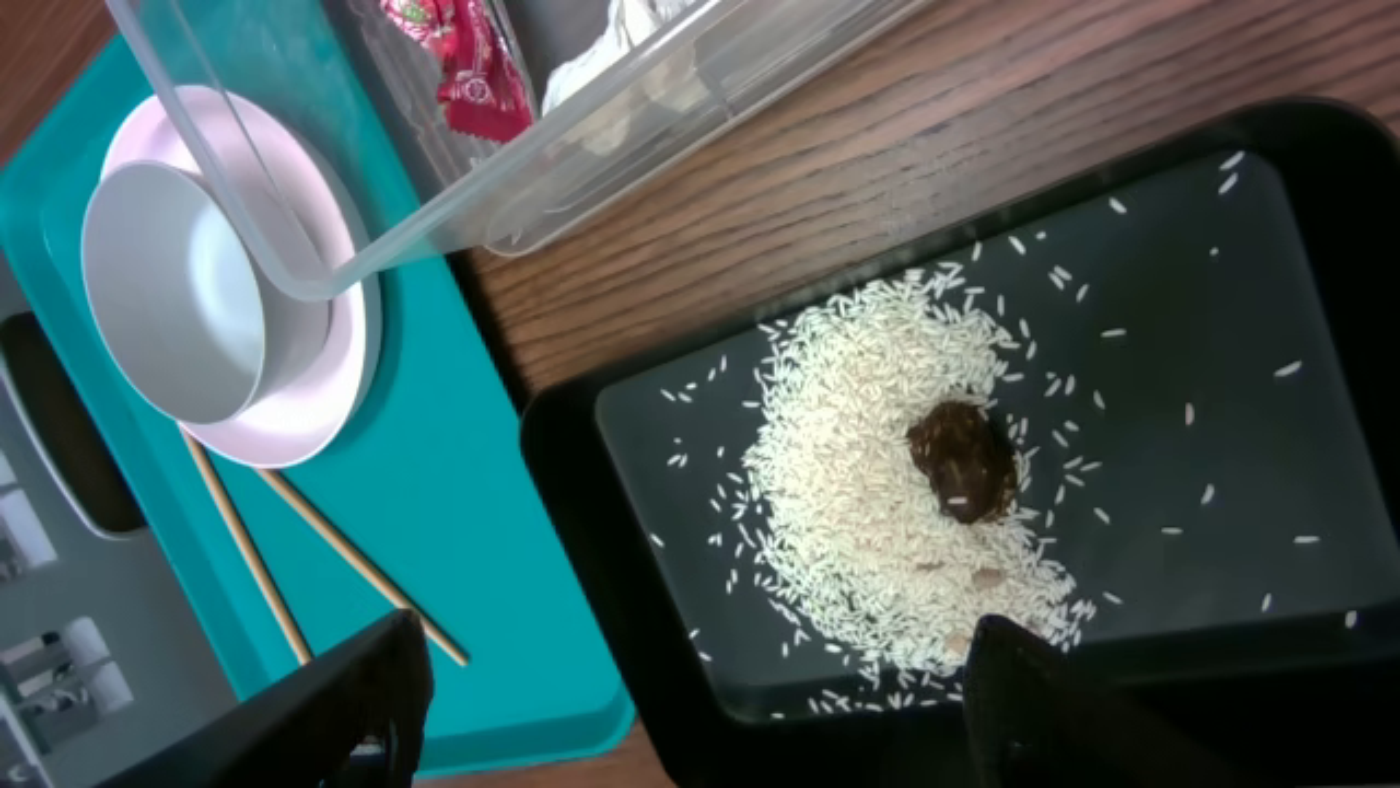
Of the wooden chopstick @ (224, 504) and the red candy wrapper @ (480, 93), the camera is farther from the wooden chopstick.
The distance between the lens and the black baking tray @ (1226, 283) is 208 millimetres.
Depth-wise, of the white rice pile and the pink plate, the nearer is the white rice pile.
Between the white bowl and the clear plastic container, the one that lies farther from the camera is the white bowl.
